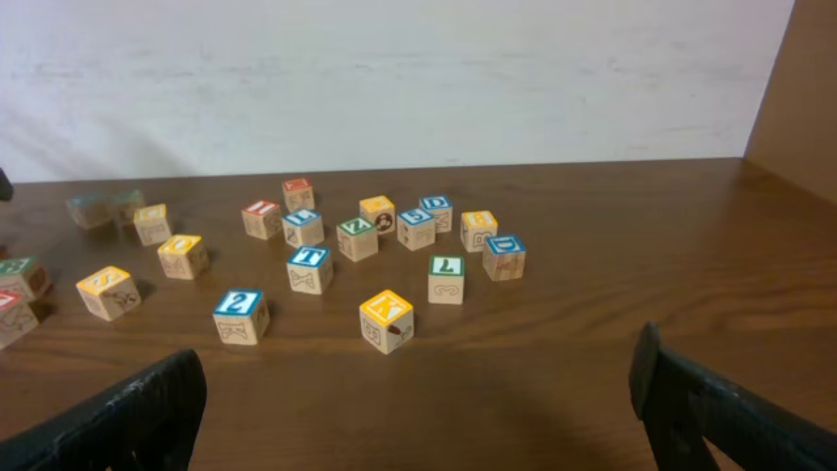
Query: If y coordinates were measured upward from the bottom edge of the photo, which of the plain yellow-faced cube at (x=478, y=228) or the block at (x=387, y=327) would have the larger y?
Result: the plain yellow-faced cube
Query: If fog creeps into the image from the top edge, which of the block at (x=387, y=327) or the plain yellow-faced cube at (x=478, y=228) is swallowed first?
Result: the plain yellow-faced cube
